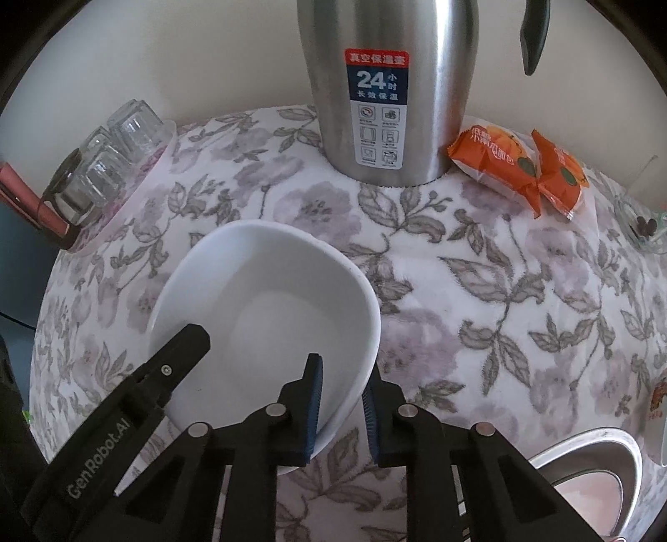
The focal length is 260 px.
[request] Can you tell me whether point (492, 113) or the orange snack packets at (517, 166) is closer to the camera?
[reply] The orange snack packets at (517, 166) is closer.
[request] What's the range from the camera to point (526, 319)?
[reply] That's 145 millimeters.
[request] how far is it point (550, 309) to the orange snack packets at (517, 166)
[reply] Estimated: 115 millimeters.
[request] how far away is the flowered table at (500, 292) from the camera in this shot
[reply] Maybe 154 millimeters.
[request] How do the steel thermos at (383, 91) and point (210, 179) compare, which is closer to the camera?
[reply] The nearer one is the steel thermos at (383, 91).
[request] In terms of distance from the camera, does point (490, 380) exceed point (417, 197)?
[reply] nope
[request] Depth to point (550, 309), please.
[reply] Estimated at 144 millimeters.
